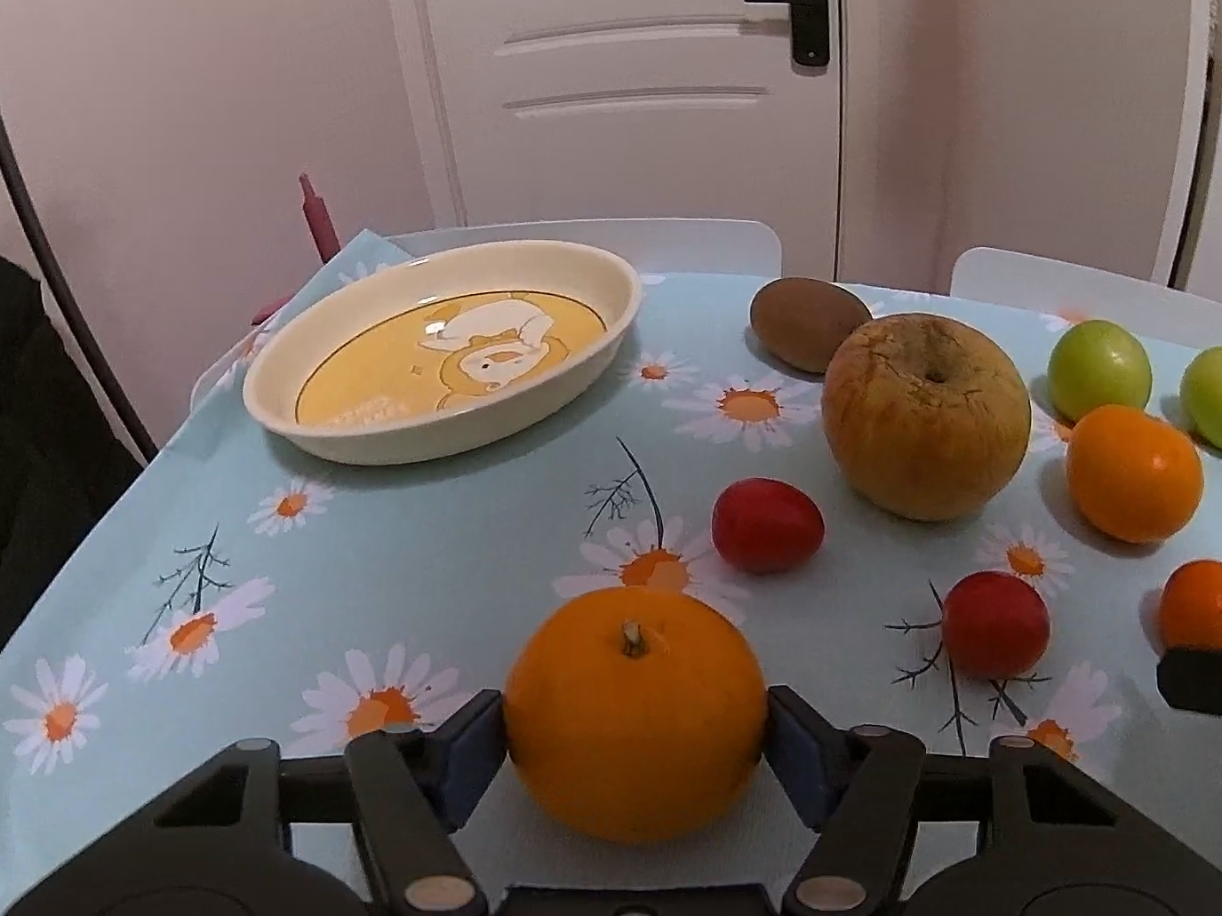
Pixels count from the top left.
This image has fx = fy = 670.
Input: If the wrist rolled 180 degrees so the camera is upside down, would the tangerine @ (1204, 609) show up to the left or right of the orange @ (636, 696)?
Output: left
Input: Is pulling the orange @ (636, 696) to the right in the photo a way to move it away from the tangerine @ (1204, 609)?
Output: no
